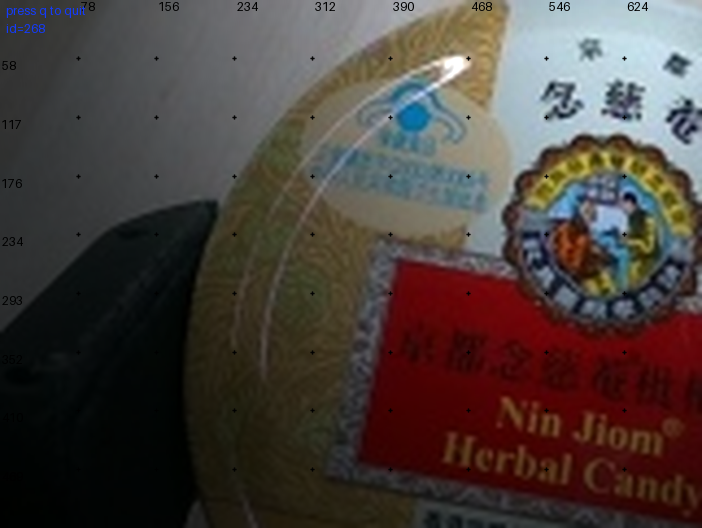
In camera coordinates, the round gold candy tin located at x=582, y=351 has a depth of 7.8 centimetres.
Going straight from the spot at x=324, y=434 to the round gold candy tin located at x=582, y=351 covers 2.3 centimetres.
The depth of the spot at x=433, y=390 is 8.0 centimetres.
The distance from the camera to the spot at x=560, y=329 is 7.9 centimetres.
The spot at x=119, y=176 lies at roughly 15.3 centimetres from the camera.
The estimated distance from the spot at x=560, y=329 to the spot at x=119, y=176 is 9.4 centimetres.
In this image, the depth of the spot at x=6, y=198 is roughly 15.4 centimetres.
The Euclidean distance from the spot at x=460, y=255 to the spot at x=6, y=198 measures 9.7 centimetres.
